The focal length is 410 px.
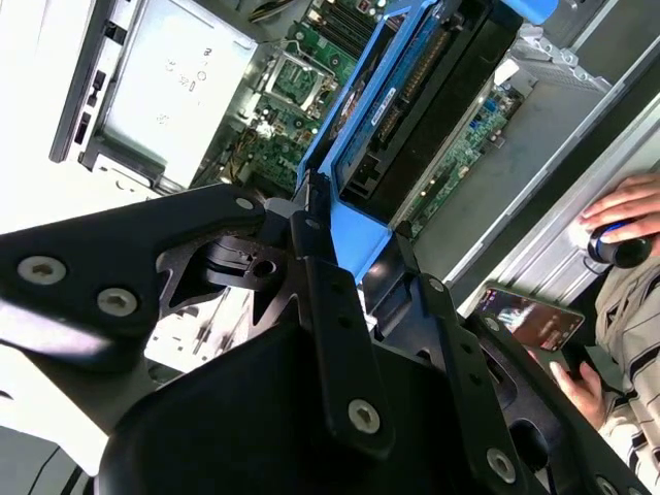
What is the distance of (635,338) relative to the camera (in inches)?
29.59

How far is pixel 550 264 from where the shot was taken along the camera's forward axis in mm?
554

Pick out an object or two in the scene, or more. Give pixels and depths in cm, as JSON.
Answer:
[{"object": "phone", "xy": [526, 319], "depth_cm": 58.0}]

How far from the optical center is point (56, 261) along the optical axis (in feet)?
0.22

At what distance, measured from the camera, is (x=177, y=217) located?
0.297 feet

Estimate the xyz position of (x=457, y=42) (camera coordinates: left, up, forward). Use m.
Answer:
(-0.044, 0.069, 0.137)

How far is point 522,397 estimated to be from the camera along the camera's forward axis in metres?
0.10

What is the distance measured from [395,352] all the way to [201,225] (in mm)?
52

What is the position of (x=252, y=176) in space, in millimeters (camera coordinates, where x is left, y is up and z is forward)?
(87, 79, 468)

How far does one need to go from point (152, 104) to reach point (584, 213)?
0.51 metres

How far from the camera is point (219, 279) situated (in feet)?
0.35

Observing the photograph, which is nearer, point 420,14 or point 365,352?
point 365,352

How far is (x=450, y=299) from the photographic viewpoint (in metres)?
0.12

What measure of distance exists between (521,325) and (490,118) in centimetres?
30.7

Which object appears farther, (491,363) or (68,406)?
(491,363)

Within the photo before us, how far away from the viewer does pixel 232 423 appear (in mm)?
61

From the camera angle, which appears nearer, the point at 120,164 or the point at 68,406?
the point at 68,406

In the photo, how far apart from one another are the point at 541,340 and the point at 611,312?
0.31 m
